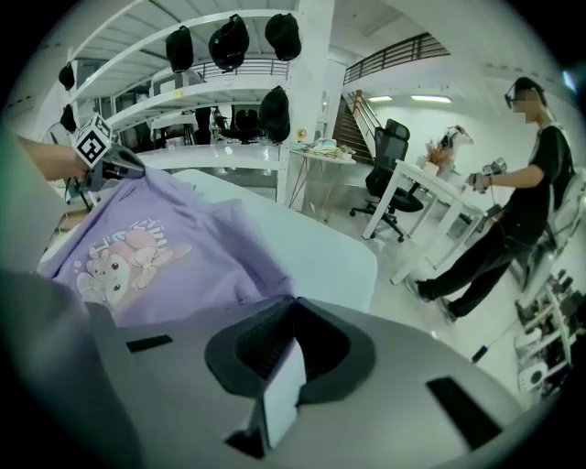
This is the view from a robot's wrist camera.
What's the distance from my viewpoint to point [340, 187]? Tell me briefly. Answer: It's about 60.6 inches away.
Give me the depth of the chair at [394, 156]. Tell me briefly. Answer: Close to 46.2 inches.
what's the real distance the chair at [394, 156] to point [186, 216]
Tell me briefly. Answer: Approximately 69.0 inches.
